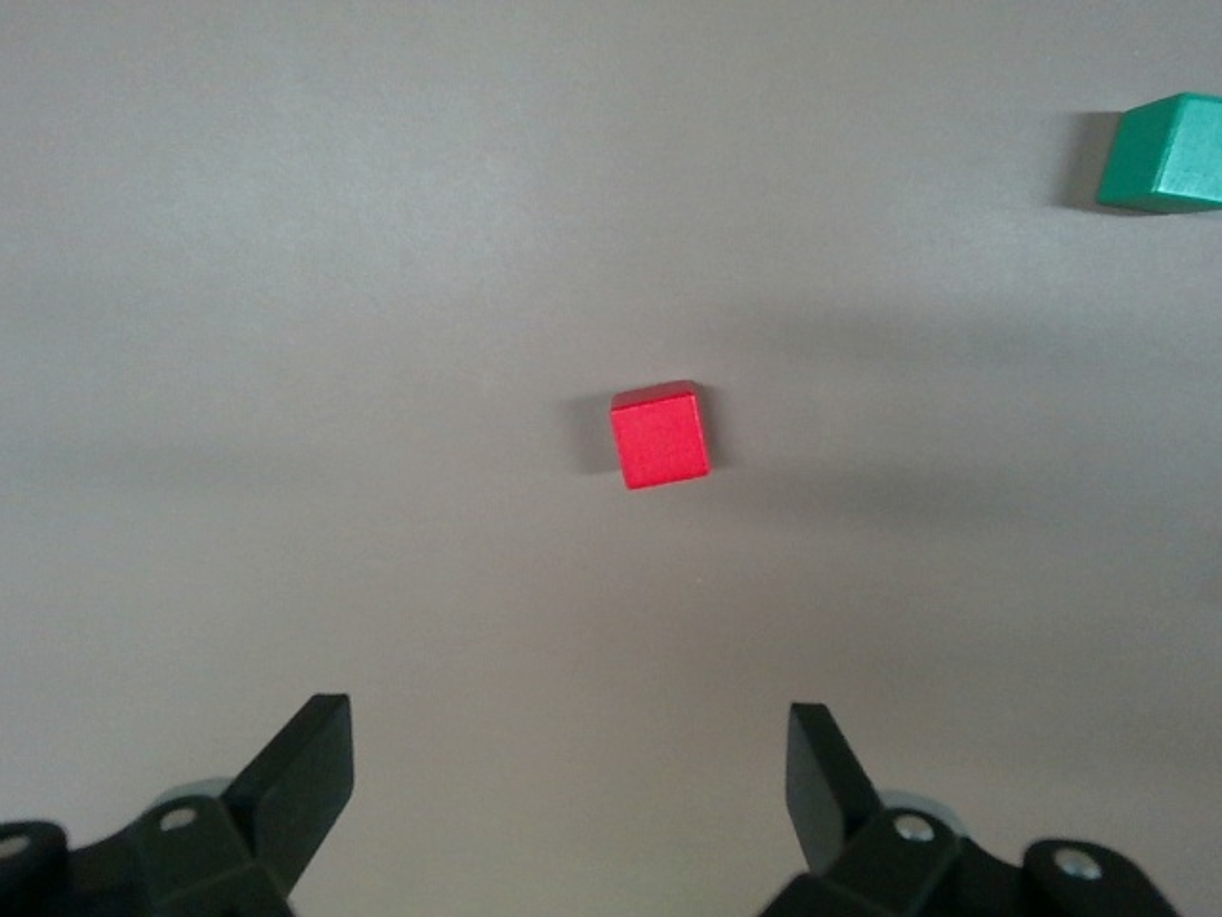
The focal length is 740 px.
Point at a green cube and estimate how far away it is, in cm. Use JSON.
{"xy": [1165, 163], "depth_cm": 37.8}
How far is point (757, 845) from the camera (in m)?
0.557
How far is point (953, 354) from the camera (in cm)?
45.5
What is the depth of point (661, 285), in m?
0.450
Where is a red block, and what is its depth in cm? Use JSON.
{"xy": [655, 421], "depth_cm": 42.3}
